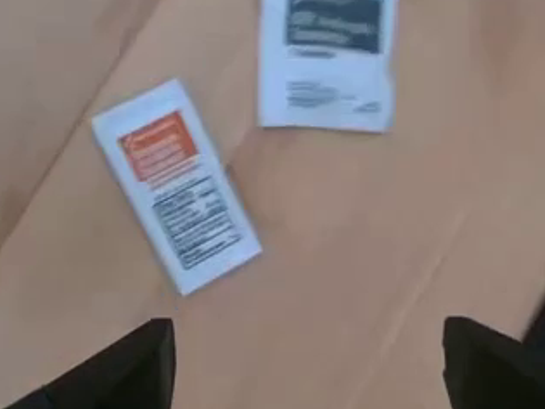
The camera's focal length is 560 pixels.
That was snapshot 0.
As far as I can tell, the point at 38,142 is 17 centimeters from the camera.
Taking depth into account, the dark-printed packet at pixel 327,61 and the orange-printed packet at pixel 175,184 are 7 centimeters apart.
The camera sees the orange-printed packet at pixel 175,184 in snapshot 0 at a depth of 18 centimeters.
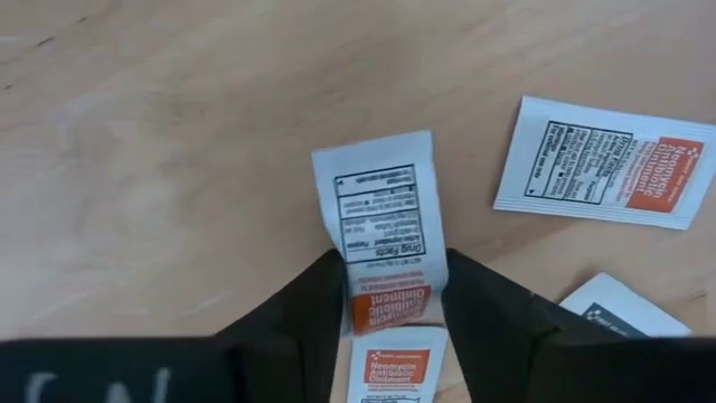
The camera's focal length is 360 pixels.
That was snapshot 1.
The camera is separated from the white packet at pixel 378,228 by 10 centimeters.
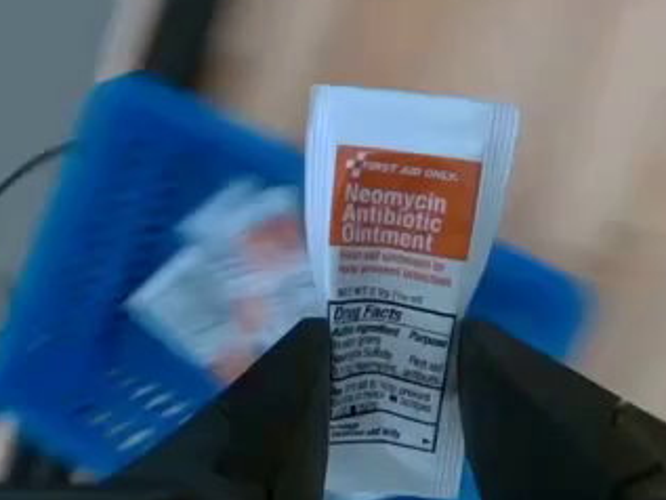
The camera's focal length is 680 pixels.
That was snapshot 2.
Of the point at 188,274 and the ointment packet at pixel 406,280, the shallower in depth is the ointment packet at pixel 406,280.
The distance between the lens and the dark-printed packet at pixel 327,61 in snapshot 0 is 20 centimeters.
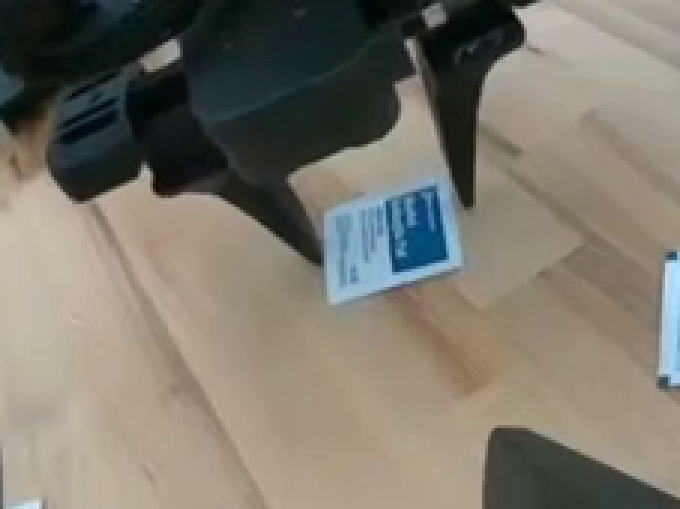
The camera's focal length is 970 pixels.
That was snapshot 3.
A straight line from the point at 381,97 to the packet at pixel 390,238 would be 12 centimeters long.
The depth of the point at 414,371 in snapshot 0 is 22 centimeters.
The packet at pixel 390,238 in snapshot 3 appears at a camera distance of 37 centimeters.
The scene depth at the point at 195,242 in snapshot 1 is 10 centimeters.
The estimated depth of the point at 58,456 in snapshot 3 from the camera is 35 centimeters.
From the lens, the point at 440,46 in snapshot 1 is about 9 centimeters away.
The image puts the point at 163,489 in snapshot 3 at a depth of 33 centimeters.
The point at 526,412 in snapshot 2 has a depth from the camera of 8 centimeters.
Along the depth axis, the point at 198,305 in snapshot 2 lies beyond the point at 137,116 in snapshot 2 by 4 centimeters.
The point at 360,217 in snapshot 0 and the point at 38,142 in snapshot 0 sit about 11 centimeters from each other.
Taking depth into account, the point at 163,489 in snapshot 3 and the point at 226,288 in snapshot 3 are 9 centimeters apart.
